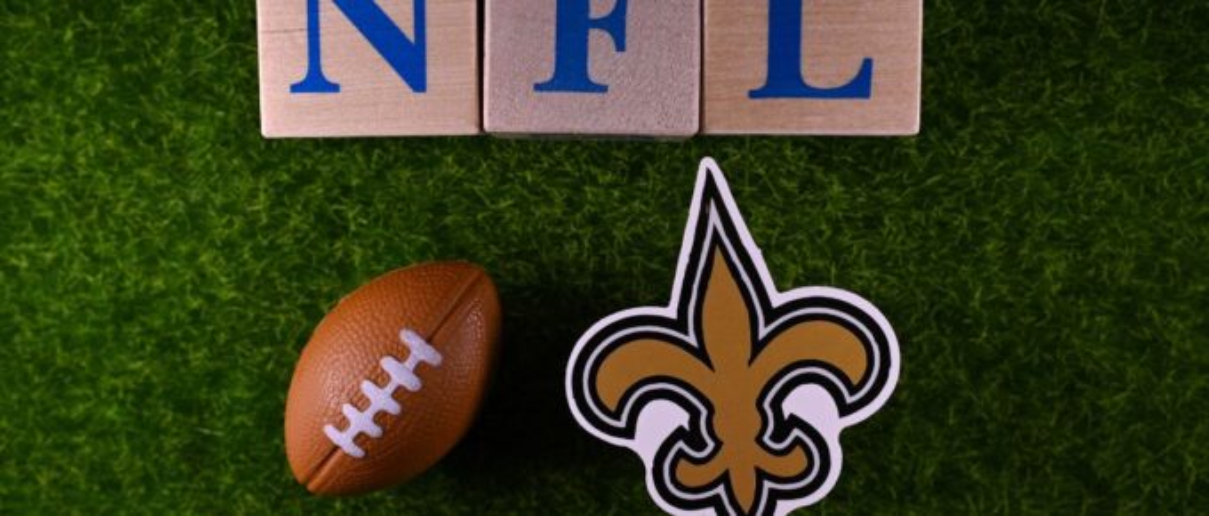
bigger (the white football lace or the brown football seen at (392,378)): brown football
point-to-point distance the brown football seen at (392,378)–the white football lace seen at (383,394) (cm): 0.4
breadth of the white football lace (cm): 1.0
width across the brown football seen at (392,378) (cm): 3.9
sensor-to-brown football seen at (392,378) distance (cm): 35.4
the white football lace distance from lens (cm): 35.4
